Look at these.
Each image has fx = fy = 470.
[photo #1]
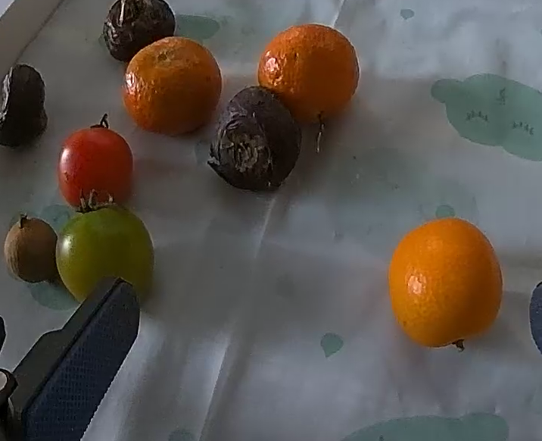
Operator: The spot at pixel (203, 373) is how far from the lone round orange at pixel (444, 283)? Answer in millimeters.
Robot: It comes to 85 mm.
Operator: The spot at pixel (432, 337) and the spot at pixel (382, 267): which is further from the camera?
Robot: My answer is the spot at pixel (382, 267).
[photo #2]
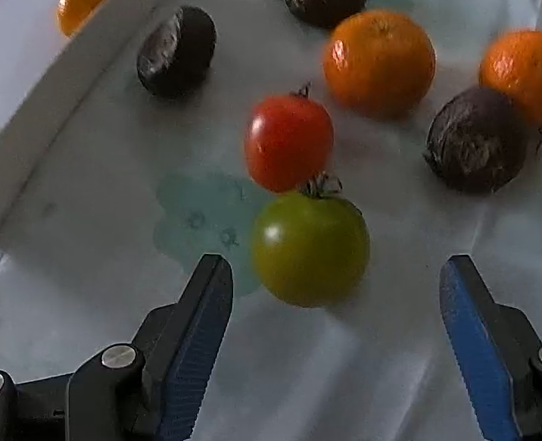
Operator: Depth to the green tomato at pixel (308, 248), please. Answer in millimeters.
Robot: 129 mm from the camera.
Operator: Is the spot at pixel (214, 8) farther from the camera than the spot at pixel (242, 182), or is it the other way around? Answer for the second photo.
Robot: The spot at pixel (214, 8) lies farther out.
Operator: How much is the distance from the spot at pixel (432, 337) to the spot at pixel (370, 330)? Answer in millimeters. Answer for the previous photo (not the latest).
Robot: Somewhere around 26 mm.
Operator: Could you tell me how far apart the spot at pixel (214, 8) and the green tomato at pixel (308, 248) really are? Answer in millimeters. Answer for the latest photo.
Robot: I'd say 149 mm.
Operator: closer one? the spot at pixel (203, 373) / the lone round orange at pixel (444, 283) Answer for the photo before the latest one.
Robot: I'd say the lone round orange at pixel (444, 283).
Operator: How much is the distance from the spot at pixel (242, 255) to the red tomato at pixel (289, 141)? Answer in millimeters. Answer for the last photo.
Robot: The distance is about 44 mm.
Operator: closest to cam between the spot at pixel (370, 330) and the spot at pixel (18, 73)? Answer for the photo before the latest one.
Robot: Looks like the spot at pixel (370, 330).
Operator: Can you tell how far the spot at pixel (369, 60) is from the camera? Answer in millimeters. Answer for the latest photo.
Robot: Its depth is about 154 mm.
